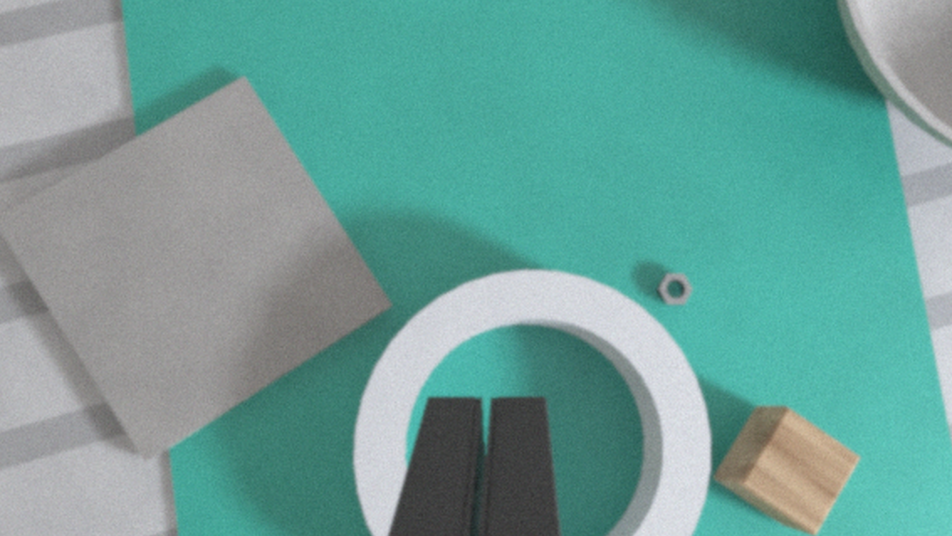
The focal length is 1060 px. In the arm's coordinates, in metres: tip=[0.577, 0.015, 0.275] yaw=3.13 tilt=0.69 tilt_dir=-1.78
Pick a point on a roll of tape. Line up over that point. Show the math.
Roll of tape: at (645, 375)
Where the gripper would land if it went straight down: (432, 410)
Gap right in the picture ~ 0.063 m
Gap up in the picture ~ 0.011 m
Picture right, in the arm's axes = (cos(yaw), sin(yaw)) = (cos(3.13), sin(3.13)) = (-1.000, 0.012)
Picture up, in the arm's axes = (-sin(yaw), cos(yaw)) = (-0.012, -1.000)
Move = gap right * picture right + gap up * picture up = 0.063 * (-1.000, 0.012) + 0.011 * (-0.012, -1.000) = (-0.063, -0.010) m
New position = tip + move = (0.577, 0.015) + (-0.063, -0.010) = (0.514, 0.005) m
Length of the move = sqrt((-0.063)**2 + (-0.010)**2) = 0.064 m
Already lined up (within 0.02 m)? 0.064 >= 0.02, so no
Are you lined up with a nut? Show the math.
Nut: at (680, 283)
Where the gripper would land if it went straight down: (432, 410)
Gap right in the picture ~ 0.080 m
Gap up in the picture ~ 0.040 m
Picture right, in the arm's axes = (cos(yaw), sin(yaw)) = (cos(3.13), sin(3.13)) = (-1.000, 0.012)
Picture up, in the arm's axes = (-sin(yaw), cos(yaw)) = (-0.012, -1.000)
Move = gap right * picture right + gap up * picture up = 0.080 * (-1.000, 0.012) + 0.040 * (-0.012, -1.000) = (-0.080, -0.039) m
New position = tip + move = (0.577, 0.015) + (-0.080, -0.039) = (0.497, -0.024) m
Length of the move = sqrt((-0.080)**2 + (-0.039)**2) = 0.089 m
Lined up (within 0.02 m)? 0.089 >= 0.02, so no
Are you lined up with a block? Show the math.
Block: at (786, 467)
Where the gripper would land if it went straight down: (432, 410)
Gap right in the picture ~ 0.104 m
Gap up in the picture ~ -0.017 m
Picture right, in the arm's axes = (cos(yaw), sin(yaw)) = (cos(3.13), sin(3.13)) = (-1.000, 0.012)
Picture up, in the arm's axes = (-sin(yaw), cos(yaw)) = (-0.012, -1.000)
Move = gap right * picture right + gap up * picture up = 0.104 * (-1.000, 0.012) + (-0.017) * (-0.012, -1.000) = (-0.104, 0.018) m
New position = tip + move = (0.577, 0.015) + (-0.104, 0.018) = (0.473, 0.033) m
Length of the move = sqrt((-0.104)**2 + 0.018**2) = 0.106 m
Lined up (within 0.02 m)? 0.106 >= 0.02, so no
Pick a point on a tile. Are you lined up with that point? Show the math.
Tile: at (192, 266)
Where the gripper would land if it went straight down: (432, 410)
Gap right in the picture ~ -0.073 m
Gap up in the picture ~ 0.043 m
Picture right, in the arm's axes = (cos(yaw), sin(yaw)) = (cos(3.13), sin(3.13)) = (-1.000, 0.012)
Picture up, in the arm's axes = (-sin(yaw), cos(yaw)) = (-0.012, -1.000)
Move = gap right * picture right + gap up * picture up = -0.073 * (-1.000, 0.012) + 0.043 * (-0.012, -1.000) = (0.072, -0.044) m
New position = tip + move = (0.577, 0.015) + (0.072, -0.044) = (0.649, -0.029) m
Length of the move = sqrt(0.072**2 + (-0.044)**2) = 0.084 m
Lined up (within 0.02 m)? 0.084 >= 0.02, so no
